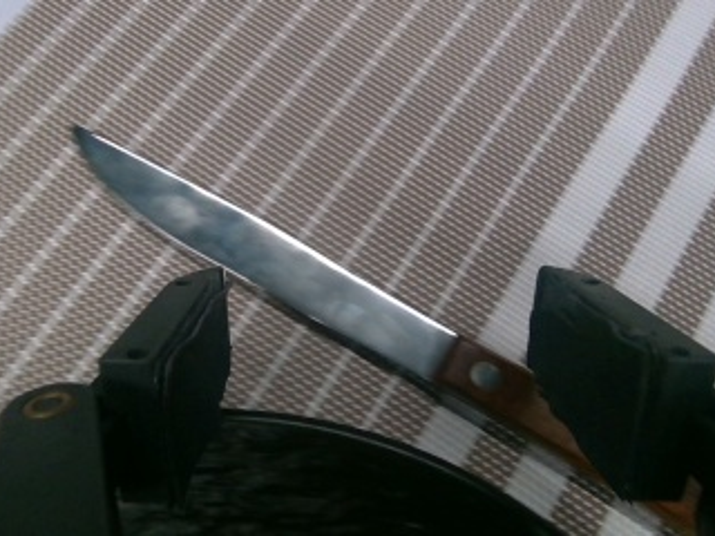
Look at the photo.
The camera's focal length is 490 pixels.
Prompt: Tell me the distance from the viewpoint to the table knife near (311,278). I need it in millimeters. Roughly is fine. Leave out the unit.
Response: 123

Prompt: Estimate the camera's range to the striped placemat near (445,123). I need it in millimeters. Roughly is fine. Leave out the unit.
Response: 135

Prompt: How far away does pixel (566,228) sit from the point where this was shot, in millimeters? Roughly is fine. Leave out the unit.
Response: 131

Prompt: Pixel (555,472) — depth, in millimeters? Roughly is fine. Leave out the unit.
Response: 117

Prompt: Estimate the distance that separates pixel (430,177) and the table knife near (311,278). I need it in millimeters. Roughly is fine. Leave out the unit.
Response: 42

